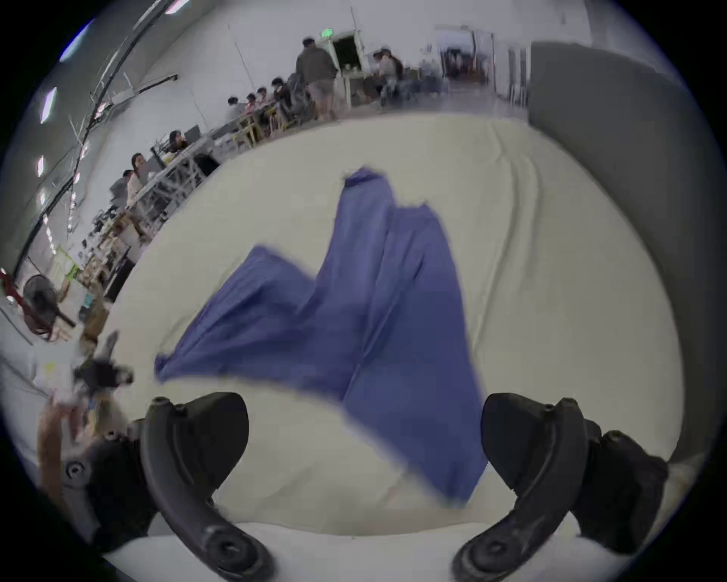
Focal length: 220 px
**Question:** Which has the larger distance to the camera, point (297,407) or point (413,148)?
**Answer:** point (413,148)

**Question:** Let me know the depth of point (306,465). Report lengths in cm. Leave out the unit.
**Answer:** 19.1

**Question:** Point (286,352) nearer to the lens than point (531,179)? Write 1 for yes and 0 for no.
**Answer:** 1

